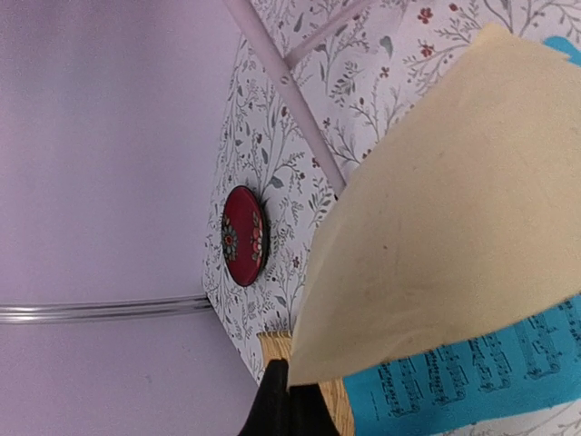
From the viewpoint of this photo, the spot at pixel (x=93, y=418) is 0.374 meters away.
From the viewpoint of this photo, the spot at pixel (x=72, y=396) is 0.393 meters away.
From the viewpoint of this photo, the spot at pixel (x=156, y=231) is 0.621 meters away.
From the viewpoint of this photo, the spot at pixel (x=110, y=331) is 0.571 meters away.
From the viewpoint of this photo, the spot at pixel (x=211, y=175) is 0.640 meters away.
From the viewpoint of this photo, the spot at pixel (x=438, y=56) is 0.211 meters away.
